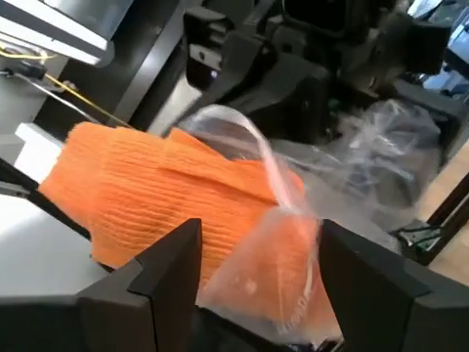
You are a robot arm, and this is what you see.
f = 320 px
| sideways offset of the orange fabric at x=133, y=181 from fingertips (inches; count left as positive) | 1.9 |
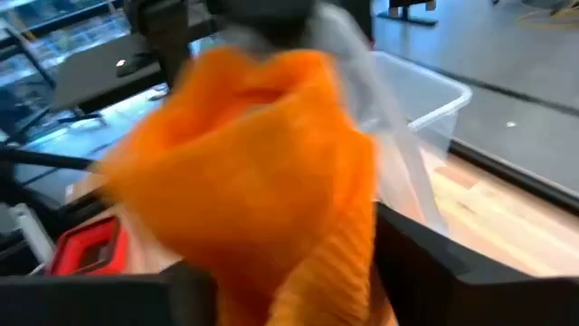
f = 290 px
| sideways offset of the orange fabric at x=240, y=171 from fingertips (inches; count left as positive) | 0.9 |
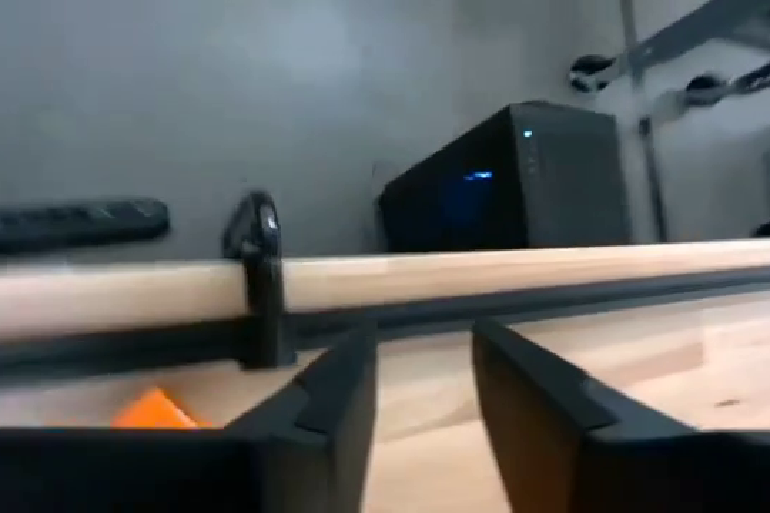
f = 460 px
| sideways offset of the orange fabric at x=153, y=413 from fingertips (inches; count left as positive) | 4.0 |
